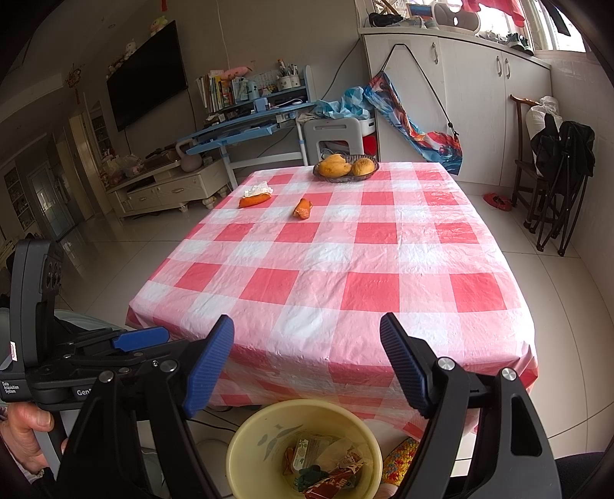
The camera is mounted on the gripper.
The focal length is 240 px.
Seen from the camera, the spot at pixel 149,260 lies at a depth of 127.3 cm.
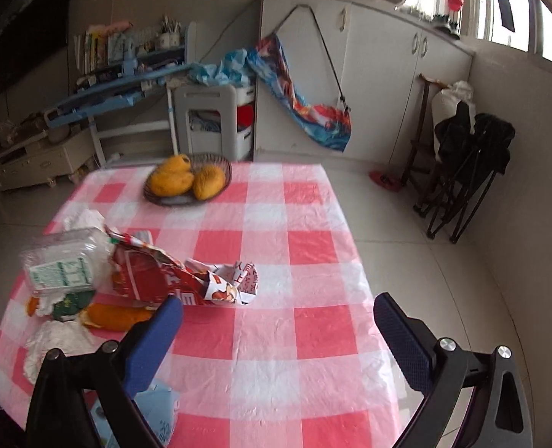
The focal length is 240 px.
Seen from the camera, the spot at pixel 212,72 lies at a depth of 89.4 cm.
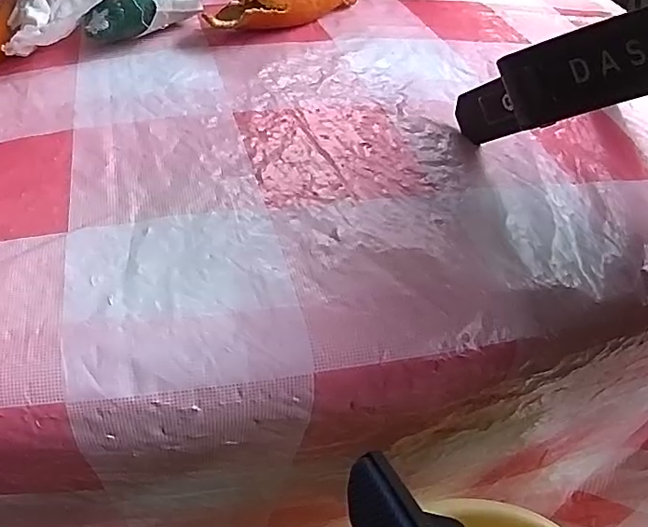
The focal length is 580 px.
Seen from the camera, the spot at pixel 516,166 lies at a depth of 19.9 cm.
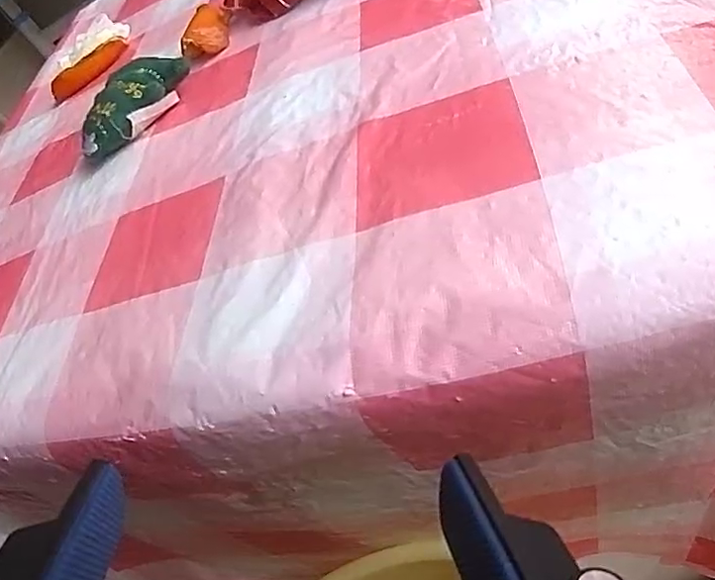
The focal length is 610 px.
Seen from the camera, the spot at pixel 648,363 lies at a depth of 13.3 cm.
